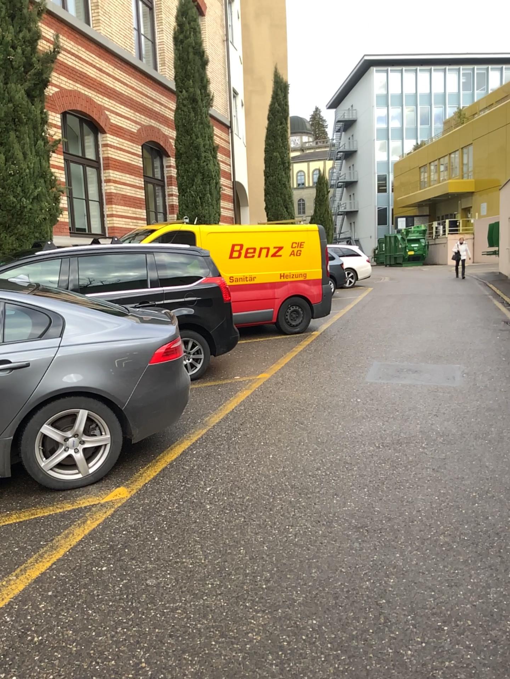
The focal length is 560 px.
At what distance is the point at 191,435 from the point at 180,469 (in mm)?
699

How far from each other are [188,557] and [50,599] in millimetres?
668

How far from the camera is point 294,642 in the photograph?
2.23 metres

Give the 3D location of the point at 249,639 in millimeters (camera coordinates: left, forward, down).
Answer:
(17, 2256, 1232)

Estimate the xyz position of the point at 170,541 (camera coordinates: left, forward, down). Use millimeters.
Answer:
(449, 3016, 1121)

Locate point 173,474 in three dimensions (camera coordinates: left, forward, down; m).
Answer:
(0.56, 3.89, 0.99)

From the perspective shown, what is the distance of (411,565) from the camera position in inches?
107

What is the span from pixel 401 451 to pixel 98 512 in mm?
2183

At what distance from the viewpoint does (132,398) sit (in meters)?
3.86

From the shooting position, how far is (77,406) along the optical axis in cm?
368

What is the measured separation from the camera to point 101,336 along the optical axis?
3912 millimetres

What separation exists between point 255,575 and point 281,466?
1337mm

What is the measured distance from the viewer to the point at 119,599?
2.53 metres

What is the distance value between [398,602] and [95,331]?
2644 millimetres

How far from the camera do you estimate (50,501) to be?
3.52 metres

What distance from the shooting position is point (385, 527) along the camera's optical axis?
3084mm

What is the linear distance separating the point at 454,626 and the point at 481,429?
241 cm

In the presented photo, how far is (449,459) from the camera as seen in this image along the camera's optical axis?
398 cm
